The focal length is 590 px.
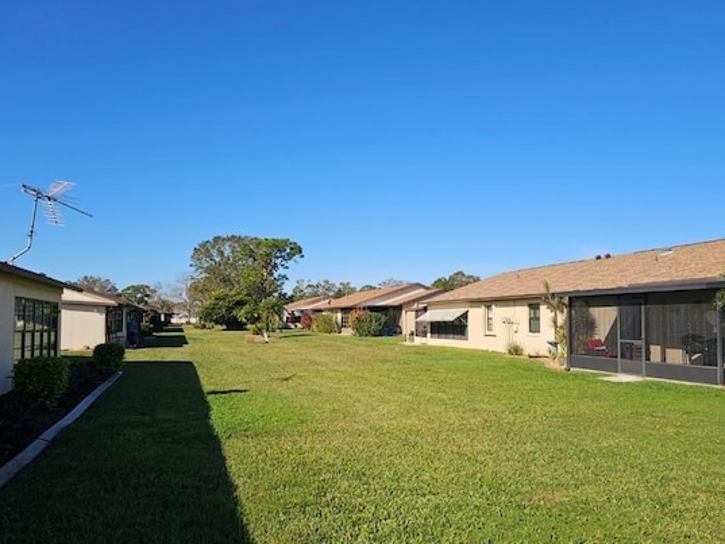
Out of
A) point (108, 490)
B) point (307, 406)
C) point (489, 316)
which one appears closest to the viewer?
point (108, 490)

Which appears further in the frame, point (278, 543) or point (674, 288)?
point (674, 288)

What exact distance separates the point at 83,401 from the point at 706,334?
14464 millimetres

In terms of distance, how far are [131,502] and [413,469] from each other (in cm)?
286

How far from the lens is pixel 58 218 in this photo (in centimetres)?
1530

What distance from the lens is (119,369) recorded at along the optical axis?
56.8 feet

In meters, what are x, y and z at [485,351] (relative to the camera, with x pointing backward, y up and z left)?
(-27.30, -3.72, -5.72)

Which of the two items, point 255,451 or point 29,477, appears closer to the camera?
point 29,477

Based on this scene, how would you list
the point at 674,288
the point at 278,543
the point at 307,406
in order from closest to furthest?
the point at 278,543 → the point at 307,406 → the point at 674,288

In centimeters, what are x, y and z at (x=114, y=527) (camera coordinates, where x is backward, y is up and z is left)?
(-447, -194, 189)

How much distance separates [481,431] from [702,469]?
2.97 metres

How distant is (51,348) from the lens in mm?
15807

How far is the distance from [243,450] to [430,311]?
28519mm

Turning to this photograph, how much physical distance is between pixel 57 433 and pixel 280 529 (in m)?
4.93

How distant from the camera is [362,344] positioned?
33.5 m

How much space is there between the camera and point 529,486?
5.71 metres

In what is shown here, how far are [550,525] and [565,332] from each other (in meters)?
15.6

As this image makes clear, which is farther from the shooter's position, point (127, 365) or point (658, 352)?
point (127, 365)

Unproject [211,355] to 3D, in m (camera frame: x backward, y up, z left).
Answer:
(-24.34, -3.46, 6.22)

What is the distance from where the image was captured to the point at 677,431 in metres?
8.56

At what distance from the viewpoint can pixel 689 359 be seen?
15319 mm

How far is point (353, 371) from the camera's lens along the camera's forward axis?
1775 centimetres

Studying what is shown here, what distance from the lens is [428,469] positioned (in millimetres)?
6353
